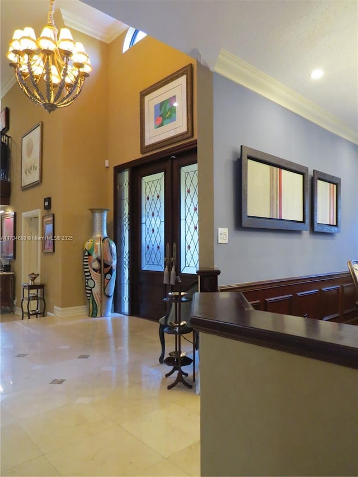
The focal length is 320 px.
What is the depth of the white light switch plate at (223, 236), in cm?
242.8
